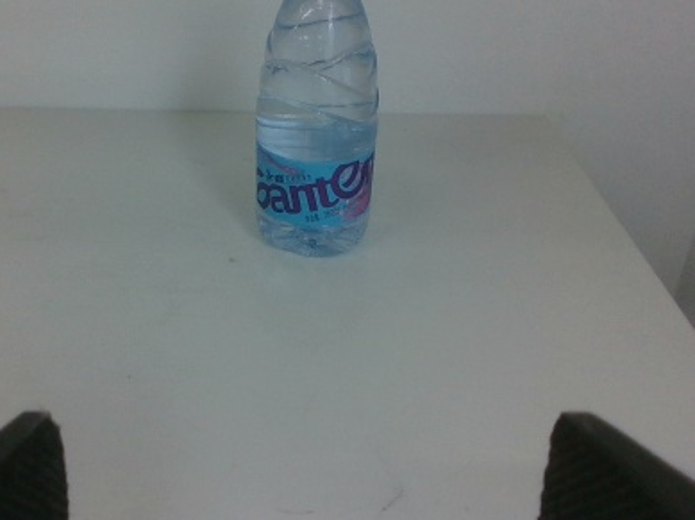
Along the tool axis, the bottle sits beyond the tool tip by 12in.
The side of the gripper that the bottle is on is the right.
